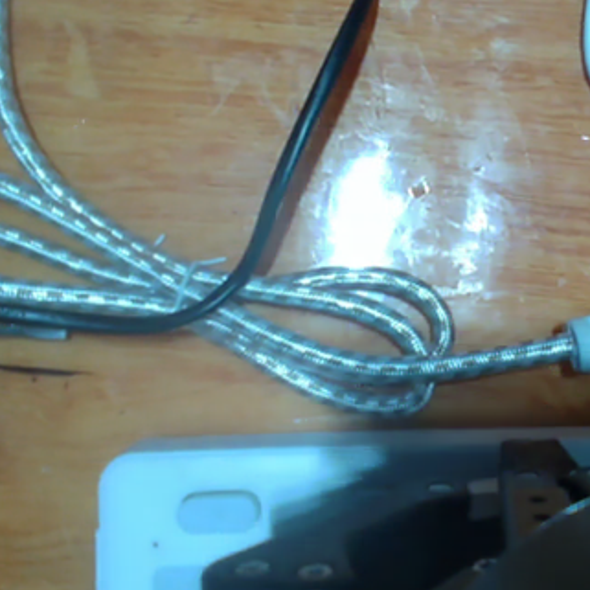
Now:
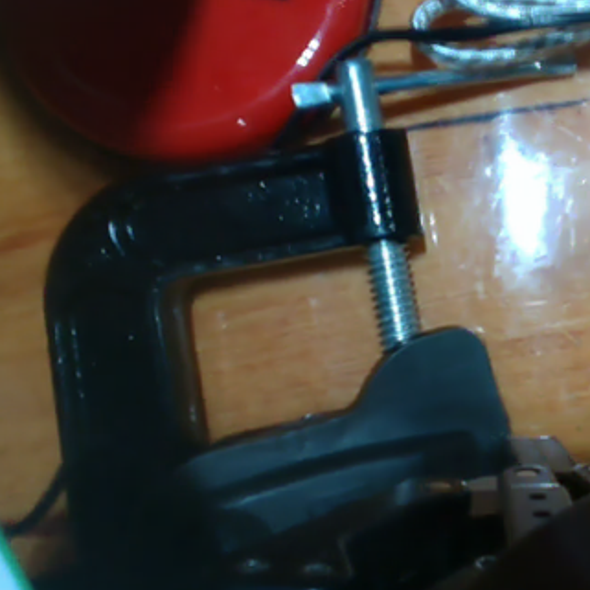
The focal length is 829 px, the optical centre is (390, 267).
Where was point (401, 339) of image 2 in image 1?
out of view
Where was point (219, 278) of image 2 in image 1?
out of view
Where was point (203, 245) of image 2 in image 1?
out of view
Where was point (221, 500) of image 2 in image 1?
out of view
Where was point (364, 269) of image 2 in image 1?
out of view
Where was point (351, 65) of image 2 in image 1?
out of view
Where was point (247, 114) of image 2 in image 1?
out of view
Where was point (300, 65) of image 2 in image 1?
out of view
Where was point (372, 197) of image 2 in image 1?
out of view
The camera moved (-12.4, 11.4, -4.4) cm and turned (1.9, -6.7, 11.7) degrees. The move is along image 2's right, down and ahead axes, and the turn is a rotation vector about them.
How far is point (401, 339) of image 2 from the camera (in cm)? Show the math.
Same point in image 1: out of view, so can't triangulate
Estimated depth ≈ 27.1 cm
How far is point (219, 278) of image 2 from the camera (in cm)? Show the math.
Same point in image 1: out of view, so can't triangulate
Estimated depth ≈ 30.8 cm
